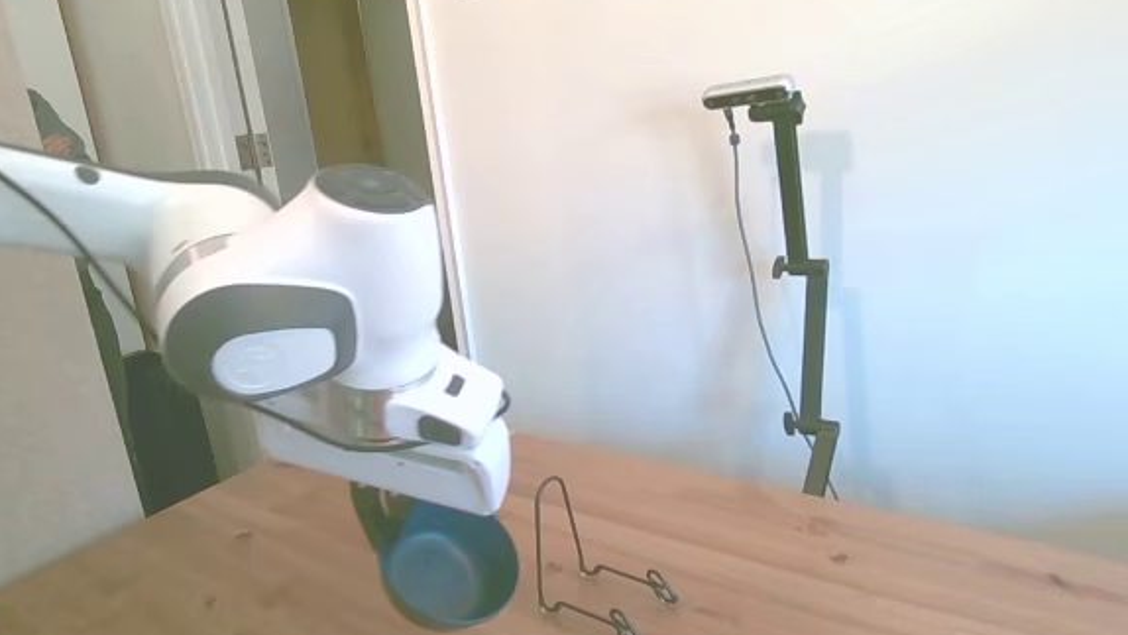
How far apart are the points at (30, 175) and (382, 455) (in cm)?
29.6
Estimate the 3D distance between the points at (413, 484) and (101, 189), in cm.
29.8
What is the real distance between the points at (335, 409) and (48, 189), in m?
0.224
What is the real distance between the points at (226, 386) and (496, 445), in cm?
20.0
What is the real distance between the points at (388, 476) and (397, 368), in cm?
12.1
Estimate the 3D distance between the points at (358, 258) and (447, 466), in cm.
19.0
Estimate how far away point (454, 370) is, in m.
0.567
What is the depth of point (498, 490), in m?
0.577
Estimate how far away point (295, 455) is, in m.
0.617
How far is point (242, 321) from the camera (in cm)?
43.6
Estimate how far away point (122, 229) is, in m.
0.503
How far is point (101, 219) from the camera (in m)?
0.491
